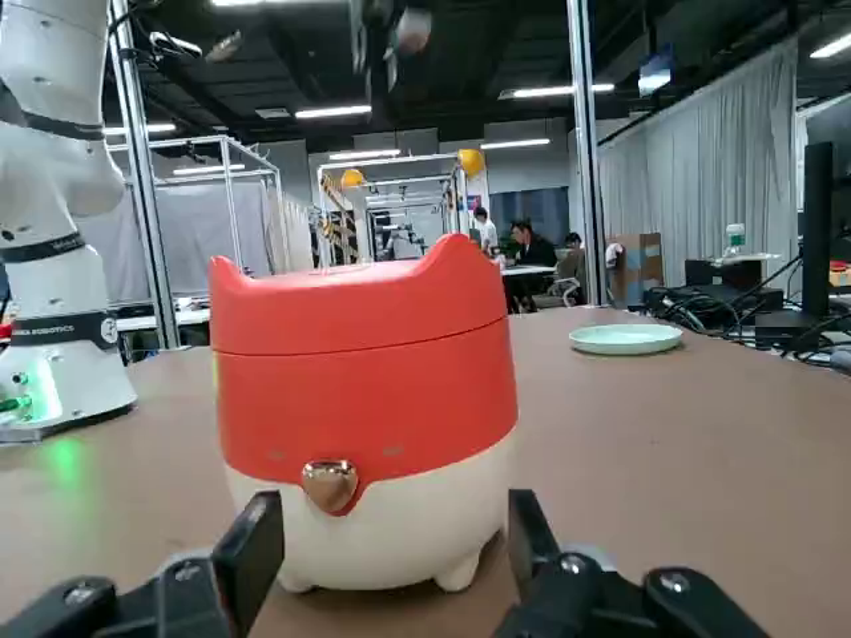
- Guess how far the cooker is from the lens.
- 239 mm
